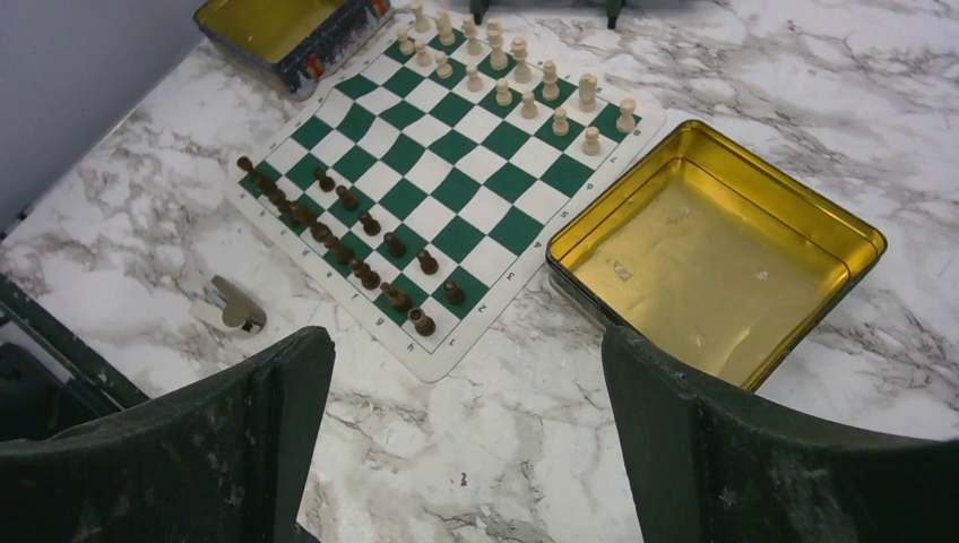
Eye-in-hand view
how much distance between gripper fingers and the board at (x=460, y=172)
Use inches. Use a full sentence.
The separation between the fingertips and the board at (x=460, y=172) measures 13.6in.
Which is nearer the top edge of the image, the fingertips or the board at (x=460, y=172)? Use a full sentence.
The board at (x=460, y=172) is closer to the top edge than the fingertips.
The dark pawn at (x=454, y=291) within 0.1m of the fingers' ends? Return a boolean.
False
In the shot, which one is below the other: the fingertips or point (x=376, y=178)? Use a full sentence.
In the shot, the fingertips are below point (x=376, y=178).
